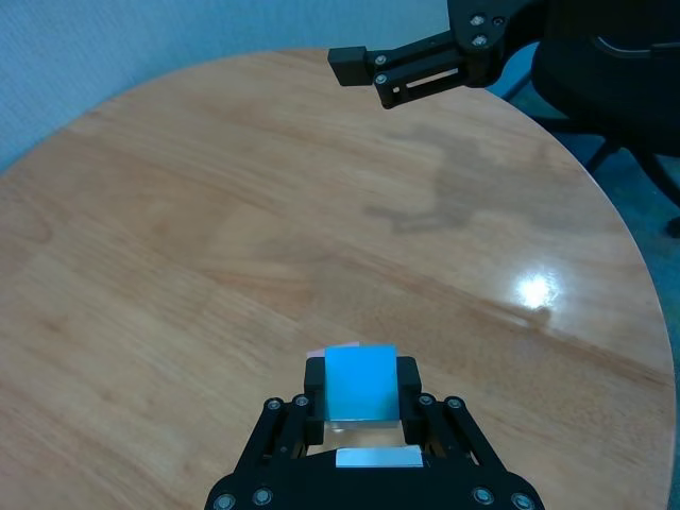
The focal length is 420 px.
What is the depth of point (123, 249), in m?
0.36
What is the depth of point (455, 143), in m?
0.38
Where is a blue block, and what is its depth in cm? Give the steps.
Position in the image: (362, 388)
Edges: (360, 346), (363, 421)
Span in pixels = √((363 − 360)² + (421 − 346)²) = 75 px
Real span ≈ 2.9 cm
Depth = focal length × real span / span in pixels = 420 × 2.9 / 75 = 16.2 cm
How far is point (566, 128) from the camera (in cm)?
124.4
